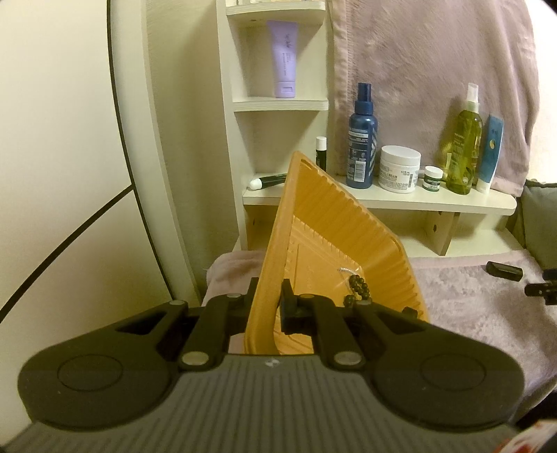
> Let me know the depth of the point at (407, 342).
0.061 meters
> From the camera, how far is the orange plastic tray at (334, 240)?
0.334 meters
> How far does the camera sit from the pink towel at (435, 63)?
0.278 meters
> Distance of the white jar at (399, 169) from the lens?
0.326 meters
